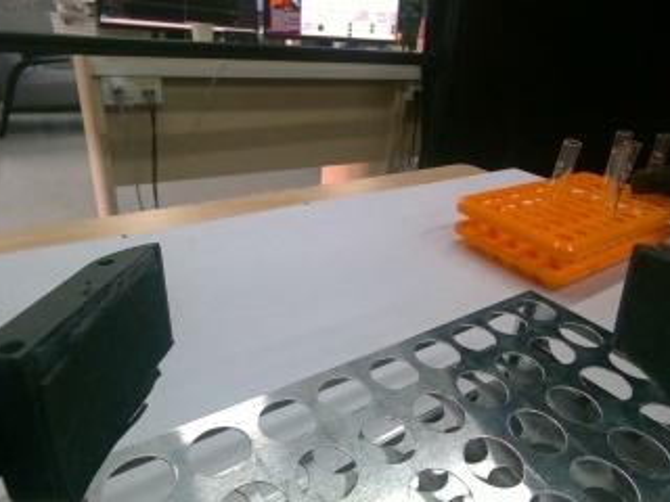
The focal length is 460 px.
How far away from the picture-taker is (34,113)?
3531mm

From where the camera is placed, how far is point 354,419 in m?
0.242

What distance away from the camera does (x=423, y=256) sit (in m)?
0.436

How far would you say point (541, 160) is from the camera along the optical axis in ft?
4.524

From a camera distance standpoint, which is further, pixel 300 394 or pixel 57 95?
pixel 57 95

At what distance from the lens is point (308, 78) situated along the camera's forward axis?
171.6 centimetres

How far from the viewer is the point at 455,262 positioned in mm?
428

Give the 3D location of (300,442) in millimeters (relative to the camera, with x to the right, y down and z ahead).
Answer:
(-17, 96, 227)

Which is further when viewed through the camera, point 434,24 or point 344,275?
point 434,24

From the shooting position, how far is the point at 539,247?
0.375 metres

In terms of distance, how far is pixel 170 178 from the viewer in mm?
1607

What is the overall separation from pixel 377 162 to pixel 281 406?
187.5 cm

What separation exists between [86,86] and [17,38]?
37.2 centimetres

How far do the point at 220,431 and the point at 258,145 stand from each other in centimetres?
159.4

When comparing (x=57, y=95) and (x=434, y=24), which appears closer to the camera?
(x=434, y=24)

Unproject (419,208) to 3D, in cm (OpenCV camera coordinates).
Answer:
(10.4, -5.2, 55.3)

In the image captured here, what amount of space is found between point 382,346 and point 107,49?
116.4cm

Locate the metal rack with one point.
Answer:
[486,408]
